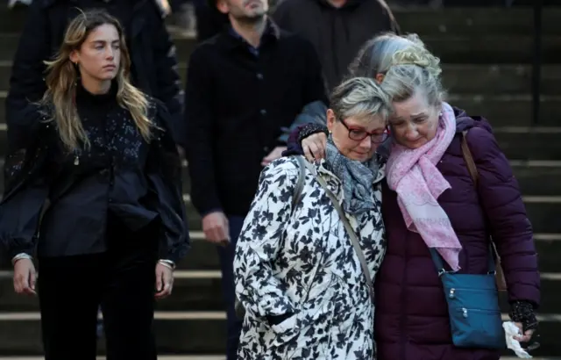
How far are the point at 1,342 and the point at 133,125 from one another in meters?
3.51

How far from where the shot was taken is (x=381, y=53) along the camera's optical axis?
9.08 metres

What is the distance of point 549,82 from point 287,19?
6.10 m

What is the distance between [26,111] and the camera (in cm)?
1073

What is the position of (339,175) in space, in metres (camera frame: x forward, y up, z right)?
(8.64, 0.02, 0.19)

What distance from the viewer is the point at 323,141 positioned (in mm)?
8898

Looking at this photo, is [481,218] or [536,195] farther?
[536,195]

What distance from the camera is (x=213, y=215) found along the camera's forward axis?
11430 millimetres

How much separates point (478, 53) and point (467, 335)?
10.5 metres

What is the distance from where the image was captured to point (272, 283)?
8.49m

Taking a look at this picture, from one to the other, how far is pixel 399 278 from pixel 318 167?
450 mm

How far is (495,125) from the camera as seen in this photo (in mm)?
17484

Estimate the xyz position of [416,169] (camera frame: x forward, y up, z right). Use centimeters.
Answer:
(875, 3, 43)

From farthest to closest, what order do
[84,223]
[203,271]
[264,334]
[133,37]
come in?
[203,271]
[133,37]
[84,223]
[264,334]

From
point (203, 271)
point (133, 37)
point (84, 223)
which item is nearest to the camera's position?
point (84, 223)

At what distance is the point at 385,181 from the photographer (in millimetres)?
8945

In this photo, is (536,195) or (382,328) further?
(536,195)

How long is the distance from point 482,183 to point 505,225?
0.50 ft

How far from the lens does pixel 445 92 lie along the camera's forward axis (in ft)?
29.9

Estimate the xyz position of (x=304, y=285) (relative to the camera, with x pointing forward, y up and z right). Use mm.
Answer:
(8578, -330, 75)

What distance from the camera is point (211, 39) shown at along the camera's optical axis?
39.0ft

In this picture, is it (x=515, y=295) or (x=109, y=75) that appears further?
(x=109, y=75)

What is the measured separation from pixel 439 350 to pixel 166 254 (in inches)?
84.1
